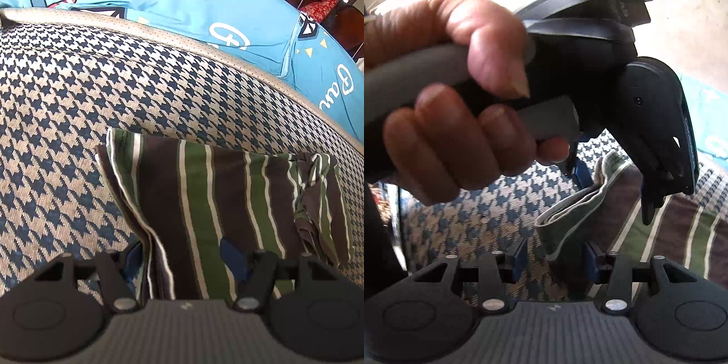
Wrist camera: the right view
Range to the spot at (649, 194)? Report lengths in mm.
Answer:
That's 130 millimeters.
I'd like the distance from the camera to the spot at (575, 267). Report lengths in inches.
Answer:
I'd estimate 6.0 inches.
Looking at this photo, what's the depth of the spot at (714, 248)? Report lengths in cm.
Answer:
It's about 17.1 centimeters away.
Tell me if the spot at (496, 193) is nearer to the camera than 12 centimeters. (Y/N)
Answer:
N
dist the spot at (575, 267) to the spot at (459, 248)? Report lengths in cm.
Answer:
The distance is about 9.6 centimeters.
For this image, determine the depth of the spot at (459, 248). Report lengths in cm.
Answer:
Somewhere near 15.8 centimeters.
